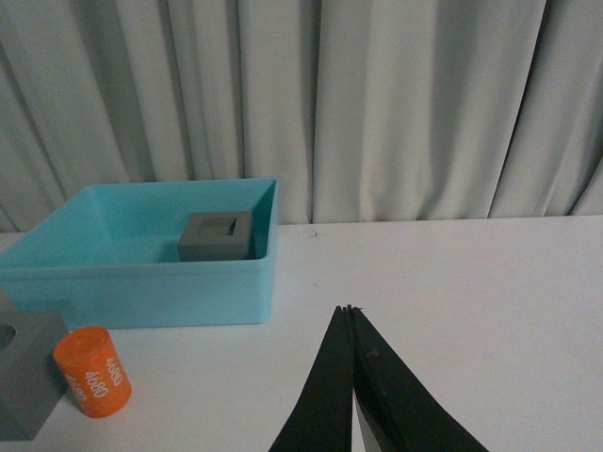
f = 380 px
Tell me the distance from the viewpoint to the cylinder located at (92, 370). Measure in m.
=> Around 0.333 m.
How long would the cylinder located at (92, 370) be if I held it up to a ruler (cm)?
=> Around 9.2 cm.
